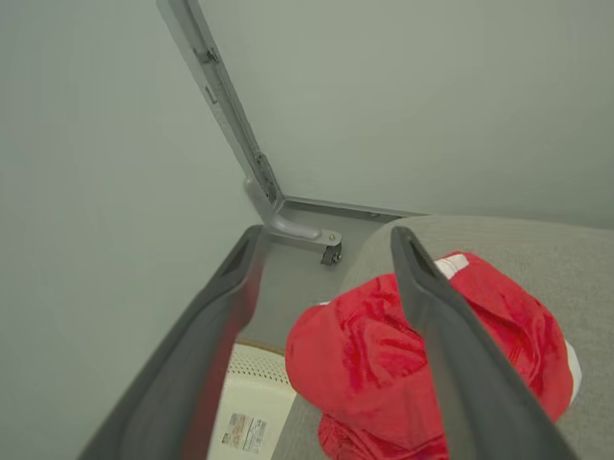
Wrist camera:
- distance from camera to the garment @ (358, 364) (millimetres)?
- 253 mm
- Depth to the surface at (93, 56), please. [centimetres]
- 44.0 cm
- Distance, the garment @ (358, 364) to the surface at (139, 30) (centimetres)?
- 58.0 cm
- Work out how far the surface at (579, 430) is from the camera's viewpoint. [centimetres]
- 21.0 cm
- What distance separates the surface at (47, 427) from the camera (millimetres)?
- 467 mm
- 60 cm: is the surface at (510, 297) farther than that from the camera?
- no
